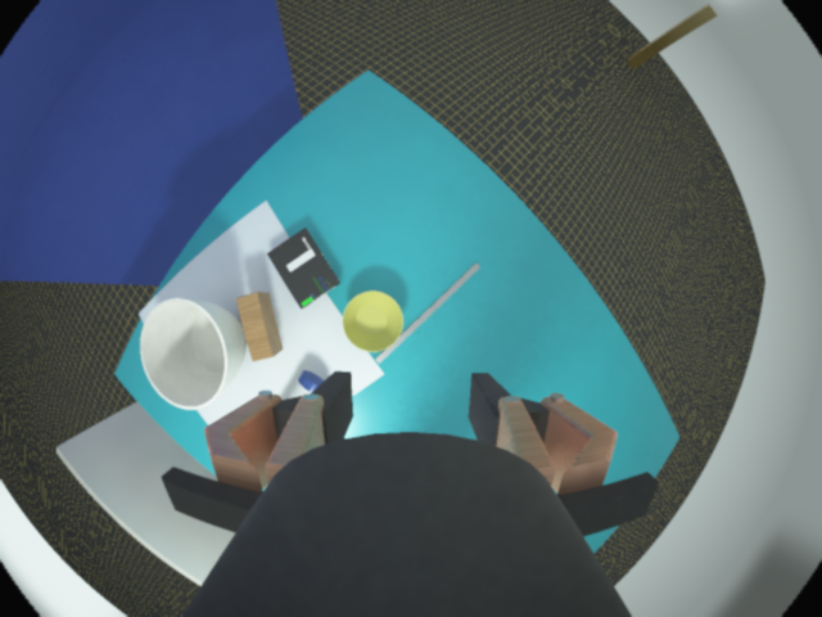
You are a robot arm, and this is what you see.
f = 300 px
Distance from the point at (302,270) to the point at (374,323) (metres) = 0.14
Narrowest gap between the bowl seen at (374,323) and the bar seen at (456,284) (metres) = 0.02
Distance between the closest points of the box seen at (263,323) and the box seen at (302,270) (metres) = 0.03
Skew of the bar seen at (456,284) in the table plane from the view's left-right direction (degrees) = 43
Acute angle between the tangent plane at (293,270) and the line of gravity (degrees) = 90
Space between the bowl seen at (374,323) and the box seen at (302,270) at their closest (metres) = 0.03
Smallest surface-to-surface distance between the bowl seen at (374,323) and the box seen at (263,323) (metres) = 0.11
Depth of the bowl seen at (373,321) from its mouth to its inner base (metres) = 0.04
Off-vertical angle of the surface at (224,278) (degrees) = 90
